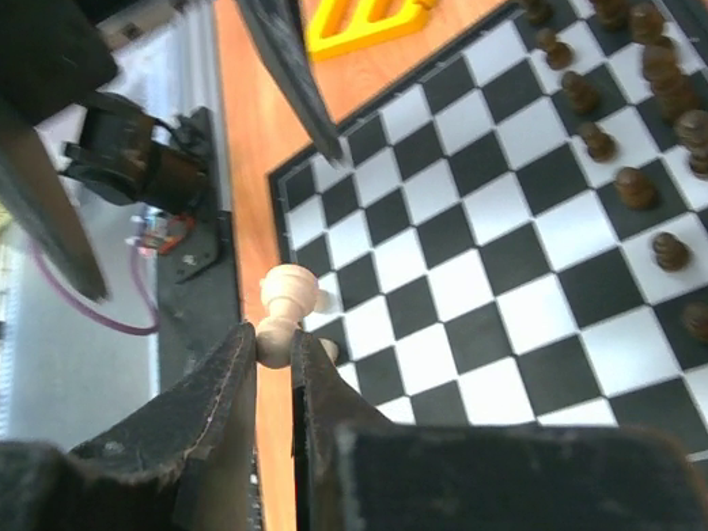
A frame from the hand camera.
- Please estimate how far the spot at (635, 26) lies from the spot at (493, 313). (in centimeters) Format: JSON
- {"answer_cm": 16.5}
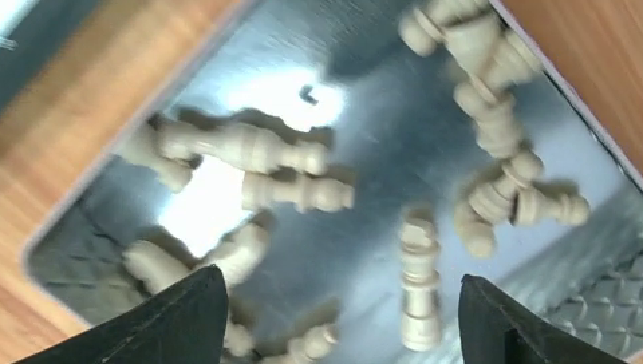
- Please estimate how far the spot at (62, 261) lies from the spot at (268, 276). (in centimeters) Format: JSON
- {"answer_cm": 7.9}
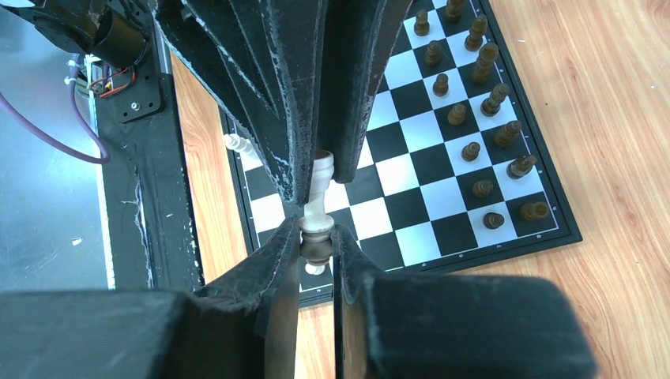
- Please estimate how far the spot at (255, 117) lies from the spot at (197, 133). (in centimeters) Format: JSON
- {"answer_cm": 34.8}
